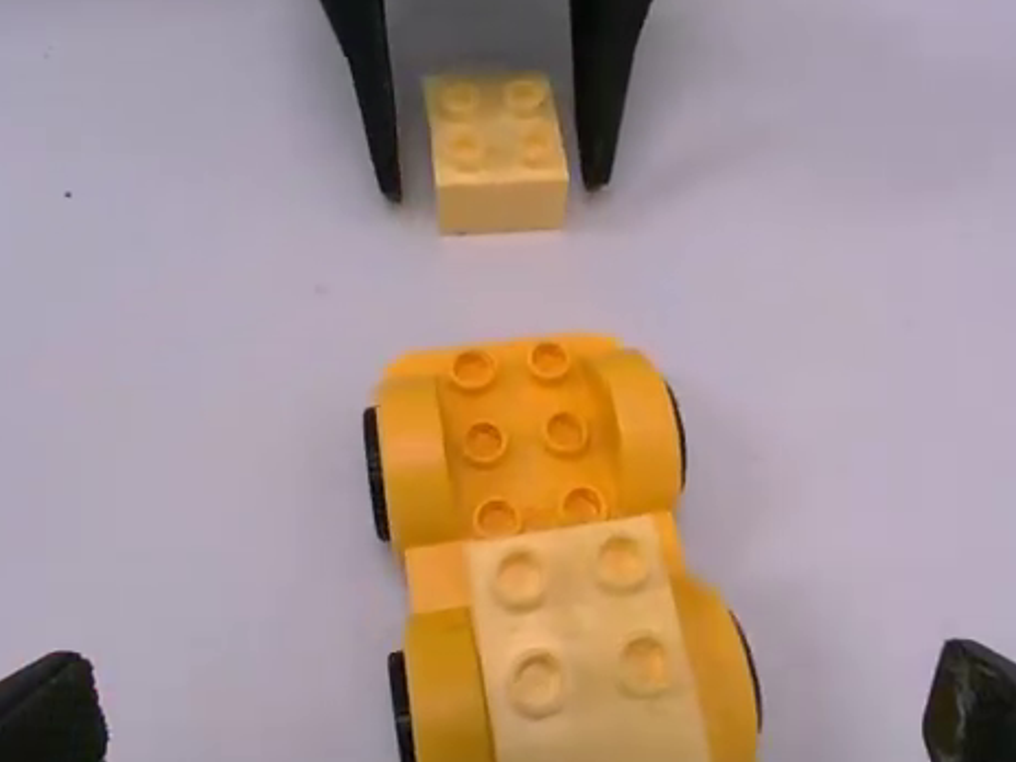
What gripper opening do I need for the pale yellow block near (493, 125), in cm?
3.2

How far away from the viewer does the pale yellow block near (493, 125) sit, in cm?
21.0

